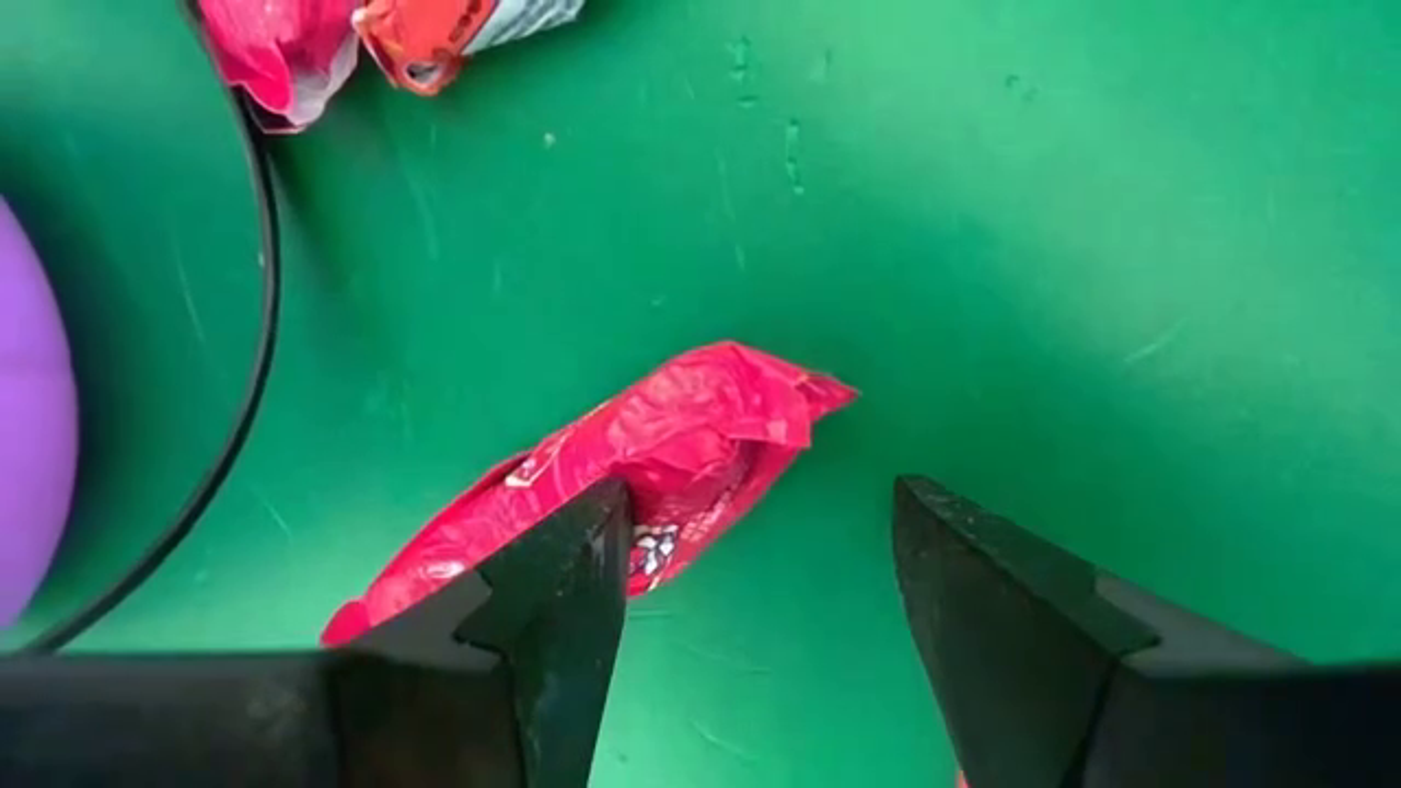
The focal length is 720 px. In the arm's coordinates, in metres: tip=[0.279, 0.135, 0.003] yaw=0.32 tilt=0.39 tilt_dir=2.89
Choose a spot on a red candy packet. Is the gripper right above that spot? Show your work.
Red candy packet: pixel (703, 434)
Going straight down, the gripper lands at: (777, 502)
Offset right in the image ≈ -0.008 m
Offset up in the image ≈ 0.014 m
Image right, in the arm's axes = (cos(yaw), sin(yaw)) = (cos(0.32), sin(0.32)) = (0.949, 0.315)
Image up, in the arm's axes = (-sin(yaw), cos(yaw)) = (-0.315, 0.949)
Move = offset right × image right + offset up × image up = -0.008 × (0.949, 0.315) + 0.014 × (-0.315, 0.949) = (-0.012, 0.011) m
Target = tip + move = (0.279, 0.135) + (-0.012, 0.011) = (0.267, 0.146) m
Length of the move = √((-0.012)² + 0.011²) = 0.016 m
Lined up (within 0.02 m)? 0.016 < 0.02, so yes
